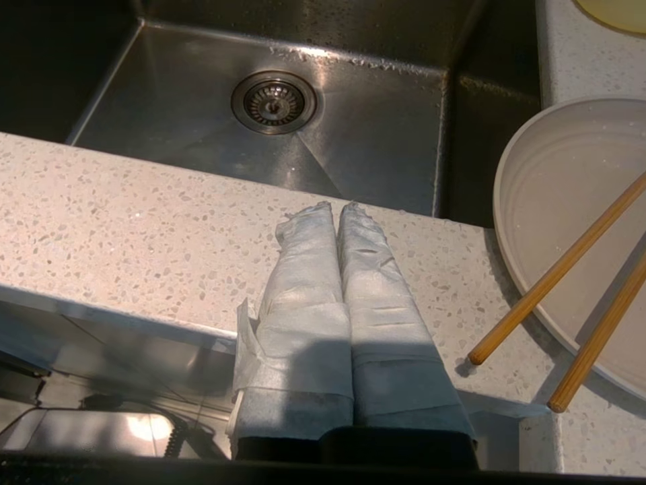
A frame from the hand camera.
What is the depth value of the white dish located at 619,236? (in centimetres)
The white dish located at 619,236 sits 25.9 centimeters from the camera.
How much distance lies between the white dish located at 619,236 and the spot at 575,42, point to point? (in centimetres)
The real-world distance between the white dish located at 619,236 and the spot at 575,42 is approximately 18.8 centimeters.
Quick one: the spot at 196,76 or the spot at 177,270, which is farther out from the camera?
Comparing the spot at 177,270 with the spot at 196,76, the object at greater depth is the spot at 196,76.
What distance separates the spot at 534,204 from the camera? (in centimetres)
From the viewpoint of this photo, the spot at 534,204 is 26.3 centimeters away.
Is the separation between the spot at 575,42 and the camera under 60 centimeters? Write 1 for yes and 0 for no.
1
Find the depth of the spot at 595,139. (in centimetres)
The spot at 595,139 is at a depth of 28.9 centimeters.
